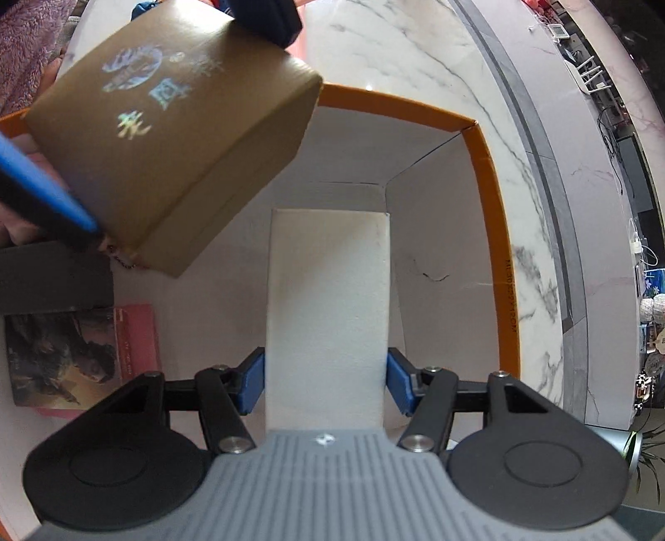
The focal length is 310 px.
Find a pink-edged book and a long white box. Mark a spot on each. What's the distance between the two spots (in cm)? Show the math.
Pink-edged book: at (83, 354), depth ≈ 12.6 cm
Long white box: at (328, 316), depth ≈ 11.3 cm
Offset across the image ≈ 13.5 cm
Depth offset = 12.6 − 11.3 = 1.3 cm
Distance = √(offset across the image² + depth offset²) = √(13.5² + 1.3²) = 13.6 cm
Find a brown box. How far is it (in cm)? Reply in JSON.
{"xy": [166, 137], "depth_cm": 5.1}
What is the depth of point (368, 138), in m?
0.17
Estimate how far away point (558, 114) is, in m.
1.06
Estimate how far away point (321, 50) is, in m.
0.26
